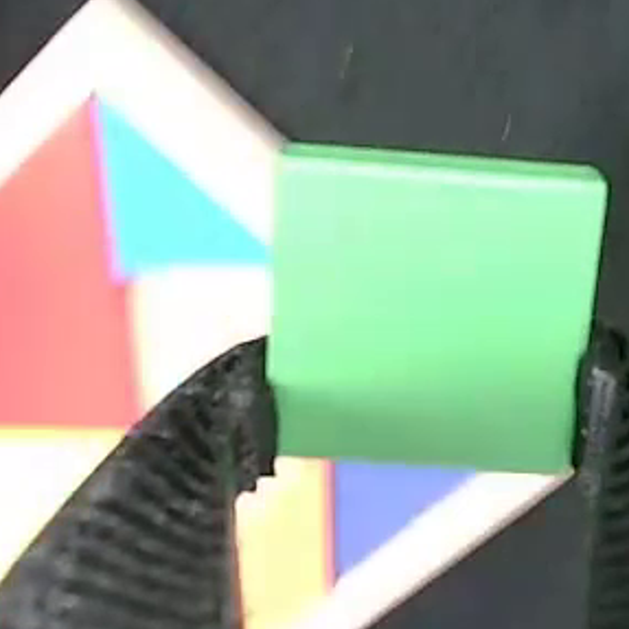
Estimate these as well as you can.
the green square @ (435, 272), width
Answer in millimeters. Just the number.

39

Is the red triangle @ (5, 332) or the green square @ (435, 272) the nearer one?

green square

